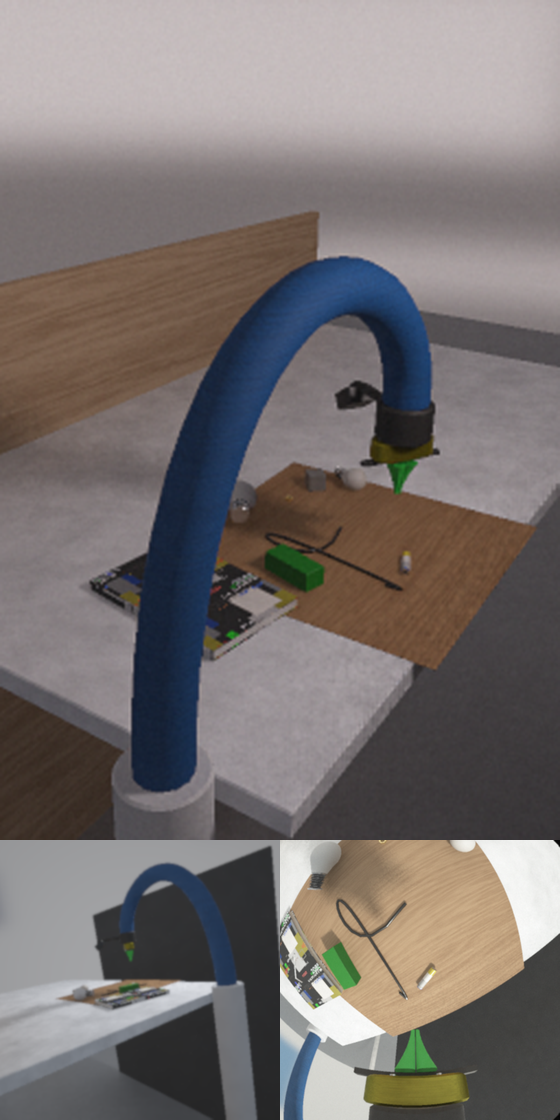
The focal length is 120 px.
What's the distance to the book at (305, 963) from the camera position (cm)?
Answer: 16.7 cm
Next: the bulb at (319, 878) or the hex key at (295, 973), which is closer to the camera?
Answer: the bulb
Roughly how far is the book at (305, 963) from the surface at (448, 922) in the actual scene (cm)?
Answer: 27.1 cm
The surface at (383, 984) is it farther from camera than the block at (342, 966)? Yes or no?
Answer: yes
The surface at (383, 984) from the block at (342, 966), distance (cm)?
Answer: 8.3 cm
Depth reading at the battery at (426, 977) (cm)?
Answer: 20.4 cm
